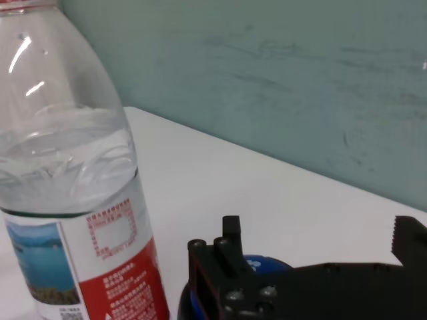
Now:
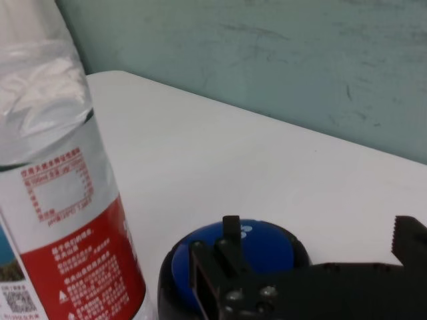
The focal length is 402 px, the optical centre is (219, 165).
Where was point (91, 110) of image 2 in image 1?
[137, 168]
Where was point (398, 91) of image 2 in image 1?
[389, 142]
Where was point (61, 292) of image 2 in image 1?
[107, 314]
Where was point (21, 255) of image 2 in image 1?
[79, 283]
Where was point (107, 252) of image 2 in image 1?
[143, 282]
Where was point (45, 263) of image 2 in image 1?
[97, 290]
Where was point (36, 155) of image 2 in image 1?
[99, 204]
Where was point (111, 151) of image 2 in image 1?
hidden
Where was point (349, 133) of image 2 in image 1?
[345, 176]
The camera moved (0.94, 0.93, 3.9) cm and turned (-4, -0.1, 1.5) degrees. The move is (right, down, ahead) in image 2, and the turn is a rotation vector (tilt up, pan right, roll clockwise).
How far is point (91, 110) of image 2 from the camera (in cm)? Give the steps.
Match in image 1: (137, 168)
Lens distortion: small
Without the rotation = (137, 168) rotated by (4, 0.1, -1.5) degrees = (137, 142)
Shift in x = 137 - 91 = 46 px
Pixels from centre = 137 - 219 = -82 px
Depth = (focal length * move right - pixels from centre * move ahead) / shift = (402 * 0.94 - (-82) * 3.9) / 46 = (377.88 - (-319.8)) / 46 = 697.68 / 46 = 15.2 cm
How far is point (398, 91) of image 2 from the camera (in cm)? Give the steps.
Match in image 1: (389, 142)
Lens distortion: small
Without the rotation = (389, 142) rotated by (4, 0.1, -1.5) degrees = (390, 109)
Shift in y = 109 - 91 = 18 px
Pixels from centre = 109 - 165 = -56 px
Depth = (focal length * move down - pixels from centre * move ahead) / shift = (402 * 0.93 - (-56) * 3.9) / 18 = (373.86 - (-218.4)) / 18 = 592.26 / 18 = 32.9 cm
